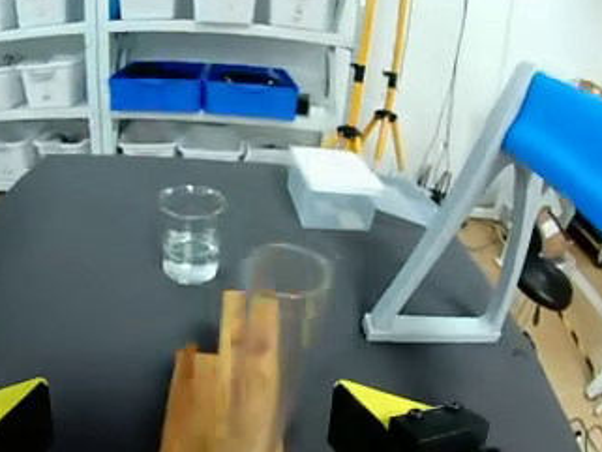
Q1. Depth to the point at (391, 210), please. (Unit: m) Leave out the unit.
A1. 0.551

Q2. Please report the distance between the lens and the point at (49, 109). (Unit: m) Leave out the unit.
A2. 1.552

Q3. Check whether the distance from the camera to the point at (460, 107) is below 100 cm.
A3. No.

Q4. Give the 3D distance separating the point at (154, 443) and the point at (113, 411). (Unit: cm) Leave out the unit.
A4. 4.2

